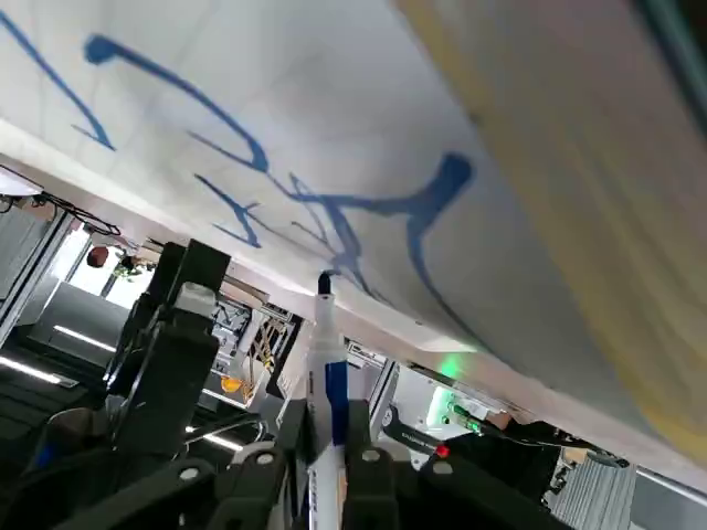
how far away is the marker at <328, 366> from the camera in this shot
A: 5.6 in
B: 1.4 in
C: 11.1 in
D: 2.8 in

A

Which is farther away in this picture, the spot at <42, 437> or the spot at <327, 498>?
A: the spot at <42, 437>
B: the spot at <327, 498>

A

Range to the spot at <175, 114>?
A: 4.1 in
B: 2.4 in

B

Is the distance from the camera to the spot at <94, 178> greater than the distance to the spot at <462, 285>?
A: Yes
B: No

A

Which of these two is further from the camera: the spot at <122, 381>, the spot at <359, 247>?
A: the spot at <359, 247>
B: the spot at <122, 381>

B

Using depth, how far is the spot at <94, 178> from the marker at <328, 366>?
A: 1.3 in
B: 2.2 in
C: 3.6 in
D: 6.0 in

C

